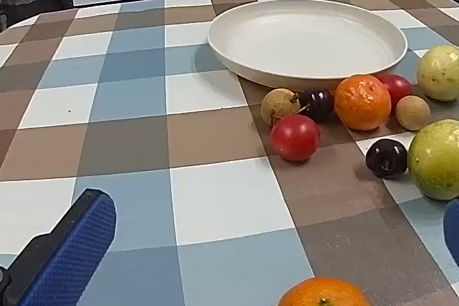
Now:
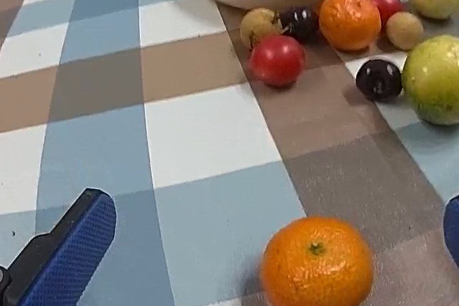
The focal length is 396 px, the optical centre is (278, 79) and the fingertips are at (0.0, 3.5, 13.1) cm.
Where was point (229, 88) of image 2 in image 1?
[249, 160]
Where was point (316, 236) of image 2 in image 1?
[325, 293]
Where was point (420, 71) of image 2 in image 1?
[424, 152]
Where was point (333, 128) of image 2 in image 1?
[343, 202]
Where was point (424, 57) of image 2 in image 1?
[428, 139]
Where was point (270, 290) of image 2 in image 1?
out of view
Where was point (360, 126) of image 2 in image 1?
[368, 201]
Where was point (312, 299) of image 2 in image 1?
out of view
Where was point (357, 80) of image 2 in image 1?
[367, 158]
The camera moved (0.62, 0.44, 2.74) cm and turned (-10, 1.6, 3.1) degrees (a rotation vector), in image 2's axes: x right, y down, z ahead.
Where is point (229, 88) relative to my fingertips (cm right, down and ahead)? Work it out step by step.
Match in image 1: (249, 160)
Lens distortion: small
With the camera's turn undone = (249, 160) rotated by (10, -1.6, -3.1) degrees = (241, 92)
Shift in x = 241 - 229 = 12 px
Pixels from centre = 241 - 278 = -37 px
Depth = (focal length × move right - pixels from centre × move ahead) / shift = (396 × 0.62 - (-37) × 2.74) / 12 = (245.52 - (-101.38)) / 12 = 346.9 / 12 = 28.9 cm
Right of the camera = (x - centre x) × depth / focal length = (229 - 278) × 28.9 / 396 = -3.6 cm
Down from the camera = (y - centre y) × depth / focal length = (88 - 79) × 28.9 / 396 = 0.7 cm
Offset = (right, down, depth) - fingertips = (-3.6, 0.7, 28.9) - (0.0, 3.5, 13.1) = (-3.6, -2.8, 15.8) cm
Is that point where the fingertips would close? no
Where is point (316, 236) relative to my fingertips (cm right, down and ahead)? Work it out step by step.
Match in image 1: (325, 293)
Lens distortion: too large to triangulate
Depth ≈ 15.0 cm
Right of the camera ≈ 1.5 cm
Down from the camera ≈ 6.3 cm
Offset = (right, down, depth) - fingertips = (1.5, 6.3, 15.0) - (0.0, 3.5, 13.1) = (1.5, 2.8, 1.9) cm
Is that point where the fingertips would close? no
